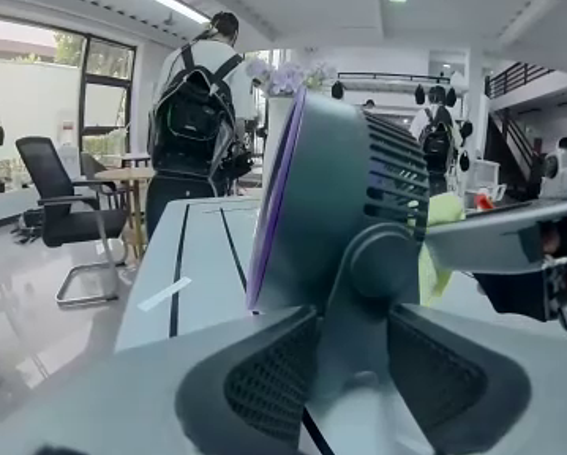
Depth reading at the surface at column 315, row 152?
97 millimeters
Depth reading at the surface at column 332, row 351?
117 millimeters
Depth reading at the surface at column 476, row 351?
55 millimeters
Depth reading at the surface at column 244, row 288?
273 millimeters
